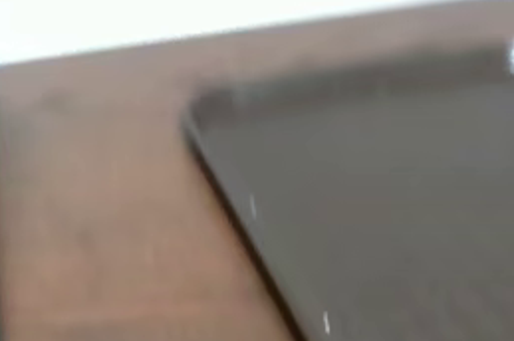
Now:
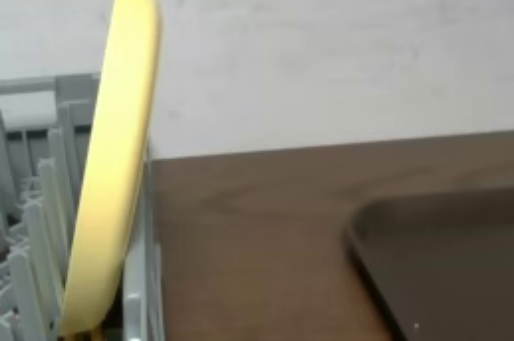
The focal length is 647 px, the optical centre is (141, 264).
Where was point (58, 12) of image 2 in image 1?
out of view
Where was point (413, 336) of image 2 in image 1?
[250, 218]
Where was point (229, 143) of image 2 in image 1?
[64, 38]
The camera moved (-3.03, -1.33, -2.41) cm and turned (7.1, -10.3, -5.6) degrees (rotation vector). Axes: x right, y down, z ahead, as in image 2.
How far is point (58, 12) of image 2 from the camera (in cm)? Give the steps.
Same point in image 1: out of view, so can't triangulate
Depth by eye ≈ 54.5 cm
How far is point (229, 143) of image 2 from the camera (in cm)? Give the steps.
Same point in image 1: (64, 38)
Lens distortion: small
With the camera's turn undone = (64, 38) rotated by (-7.1, 10.3, 5.6) degrees = (199, 125)
Shift in x = 199 − 229 = -30 px
Pixels from centre = 199 − 141 = 58 px
Depth = (focal length × move right − pixels from centre × move ahead) ÷ shift = (647 × (-3.03) − 58 × (-2.41)) ÷ (-30) = (-1960.41 − (-139.78)) ÷ (-30) = -1820.63 ÷ (-30) = 60.7 cm
